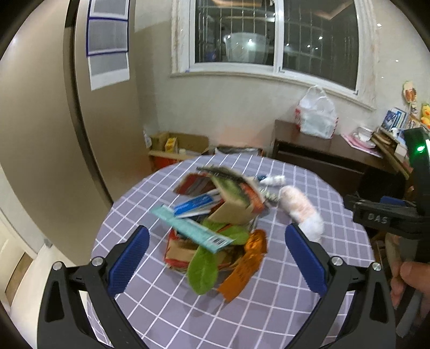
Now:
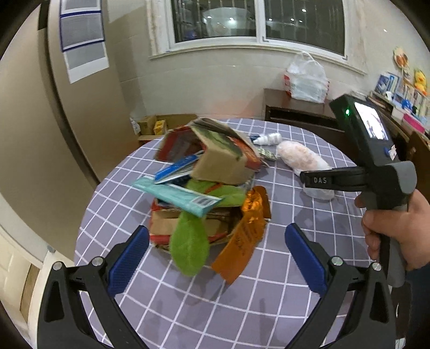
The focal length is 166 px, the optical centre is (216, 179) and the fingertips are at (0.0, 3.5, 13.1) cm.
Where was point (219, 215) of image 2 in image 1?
[227, 249]
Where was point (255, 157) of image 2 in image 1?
[260, 203]
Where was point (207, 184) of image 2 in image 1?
[220, 225]
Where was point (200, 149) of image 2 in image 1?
[214, 188]
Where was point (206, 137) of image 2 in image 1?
[223, 187]
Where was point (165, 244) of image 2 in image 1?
[178, 267]
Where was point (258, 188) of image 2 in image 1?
[259, 230]
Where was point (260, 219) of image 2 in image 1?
[258, 255]
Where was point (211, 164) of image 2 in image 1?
[226, 211]
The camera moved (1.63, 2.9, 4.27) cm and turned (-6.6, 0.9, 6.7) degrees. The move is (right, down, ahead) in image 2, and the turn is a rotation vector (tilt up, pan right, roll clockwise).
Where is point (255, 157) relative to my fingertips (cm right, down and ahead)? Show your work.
Match in image 1: (260, 203)
Lens distortion: small
Without the rotation = (260, 203) rotated by (6.6, -0.9, -6.7) degrees = (258, 179)
Shift in y = 179 - 157 = 22 px
Pixels from centre = 179 - 179 = 0 px
Depth = (focal length * move down - pixels from centre * move ahead) / shift = (166 * 2.9 - 0 * 4.27) / 22 = (481.4 - 0) / 22 = 481.4 / 22 = 21.9 cm
Right of the camera ~ 5.4 cm
Down from the camera ~ -3.0 cm
Offset = (right, down, depth) - fingertips = (5.4, -3.0, 21.9) - (0.0, 3.5, 13.1) = (5.4, -6.5, 8.8) cm
If I closed now, would that point be between the fingertips? no
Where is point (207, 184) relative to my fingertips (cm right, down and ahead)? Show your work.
Match in image 1: (220, 225)
Lens distortion: too large to triangulate
Depth by eye ~ 17.4 cm
Right of the camera = (x - centre x) * depth / focal length = (207 - 216) * 17.4 / 166 = -0.9 cm
Down from the camera = (y - centre y) * depth / focal length = (184 - 179) * 17.4 / 166 = 0.5 cm
Offset = (right, down, depth) - fingertips = (-0.9, 0.5, 17.4) - (0.0, 3.5, 13.1) = (-0.9, -3.0, 4.3) cm
If I closed now, would that point be between the fingertips? no
